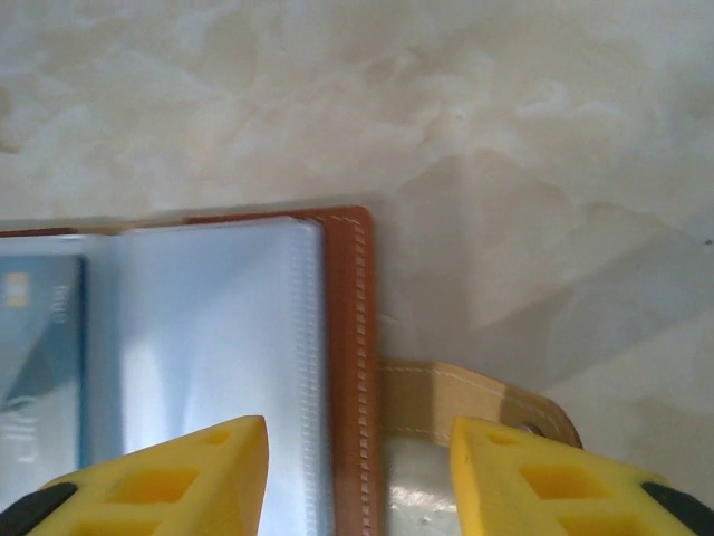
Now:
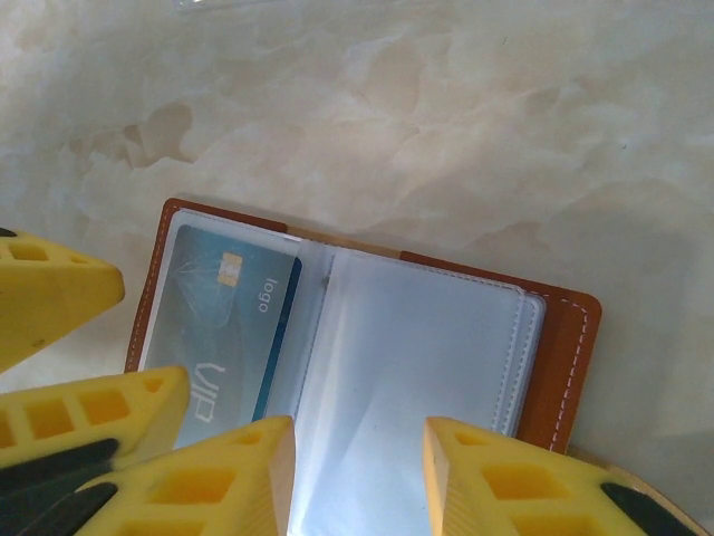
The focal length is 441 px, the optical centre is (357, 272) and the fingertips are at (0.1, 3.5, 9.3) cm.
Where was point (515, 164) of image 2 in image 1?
[357, 141]
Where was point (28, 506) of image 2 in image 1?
out of view
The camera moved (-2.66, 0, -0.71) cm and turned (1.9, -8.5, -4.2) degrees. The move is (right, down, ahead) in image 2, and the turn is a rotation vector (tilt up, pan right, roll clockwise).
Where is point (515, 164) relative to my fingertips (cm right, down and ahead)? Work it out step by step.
Match in image 1: (357, 141)
Lens distortion: small
Corrected for the turn = (357, 141) rotated by (-1.9, 8.5, 4.2) degrees = (432, 158)
Disparity in x = 432 - 515 = -83 px
Pixels from centre = 432 - 357 = 75 px
Depth = (focal length × move right - pixels from centre × move ahead) / disparity = (441 × (-2.66) - 75 × (-0.71)) / (-83) = (-1173.06 - (-53.25)) / (-83) = -1119.81 / (-83) = 13.5 cm
Right of the camera = (x - centre x) × depth / focal length = (515 - 357) × 13.5 / 441 = 4.8 cm
Down from the camera = (y - centre y) × depth / focal length = (164 - 272) × 13.5 / 441 = -3.3 cm
Offset = (right, down, depth) - fingertips = (4.8, -3.3, 13.5) - (0.1, 3.5, 9.3) = (4.7, -6.8, 4.2) cm
Would closing now pinch that exact spot? no
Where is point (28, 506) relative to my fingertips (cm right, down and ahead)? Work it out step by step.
Match in image 1: out of view, so can't triangulate
Estimated depth ≈ 8.2 cm
Right of the camera = (x - centre x) × depth / focal length = (28 - 357) × 8.2 / 441 = -6.1 cm
Down from the camera = (y - centre y) × depth / focal length = (506 - 272) × 8.2 / 441 = 4.4 cm
Offset = (right, down, depth) - fingertips = (-6.1, 4.4, 8.2) - (0.1, 3.5, 9.3) = (-6.2, 0.9, -1.1) cm
Would closing now pinch that exact spot? no
